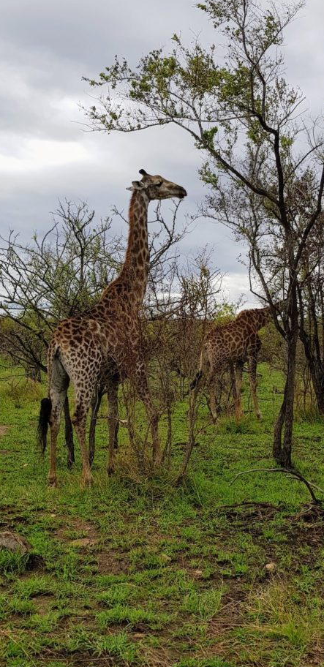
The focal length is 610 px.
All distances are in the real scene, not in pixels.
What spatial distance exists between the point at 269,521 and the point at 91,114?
585 cm

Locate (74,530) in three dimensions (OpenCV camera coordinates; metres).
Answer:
(-0.94, 2.12, 6.49)

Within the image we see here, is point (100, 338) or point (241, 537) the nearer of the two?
point (241, 537)

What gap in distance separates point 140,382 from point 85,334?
1015 millimetres

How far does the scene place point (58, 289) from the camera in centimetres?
982

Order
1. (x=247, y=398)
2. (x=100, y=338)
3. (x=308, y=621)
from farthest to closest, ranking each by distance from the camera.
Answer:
(x=247, y=398) > (x=100, y=338) > (x=308, y=621)

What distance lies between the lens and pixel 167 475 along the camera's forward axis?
8020 mm

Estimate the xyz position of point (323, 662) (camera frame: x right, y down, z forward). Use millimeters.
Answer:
(1025, 2089, 3836)

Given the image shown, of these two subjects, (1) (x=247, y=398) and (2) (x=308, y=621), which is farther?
(1) (x=247, y=398)

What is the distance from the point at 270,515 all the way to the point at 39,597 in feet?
9.83

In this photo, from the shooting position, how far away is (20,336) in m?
10.7

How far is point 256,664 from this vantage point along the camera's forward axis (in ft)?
12.9

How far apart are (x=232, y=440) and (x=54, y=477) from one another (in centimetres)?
425

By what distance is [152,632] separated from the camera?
14.5 feet

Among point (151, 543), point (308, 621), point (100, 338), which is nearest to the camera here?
point (308, 621)

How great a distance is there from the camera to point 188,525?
669 cm

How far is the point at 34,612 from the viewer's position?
4.68 metres

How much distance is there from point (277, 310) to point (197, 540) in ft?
12.7

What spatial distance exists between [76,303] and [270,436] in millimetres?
4589

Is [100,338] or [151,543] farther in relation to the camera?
[100,338]

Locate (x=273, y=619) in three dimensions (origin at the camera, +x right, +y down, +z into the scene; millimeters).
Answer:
(824, 2110, 4461)

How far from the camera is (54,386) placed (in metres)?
8.67

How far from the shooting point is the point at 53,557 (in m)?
5.73
